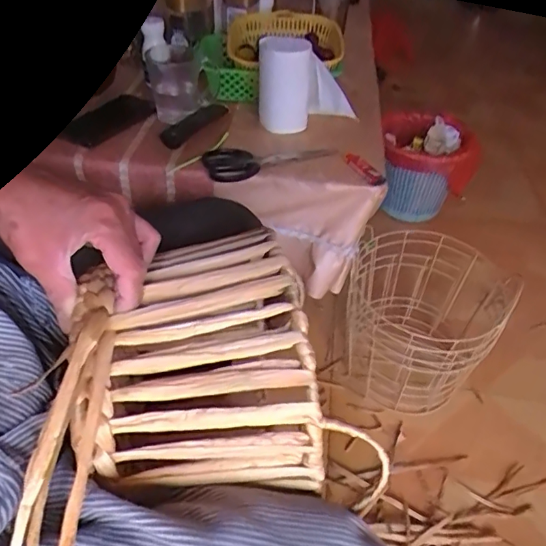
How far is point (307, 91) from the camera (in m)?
0.742
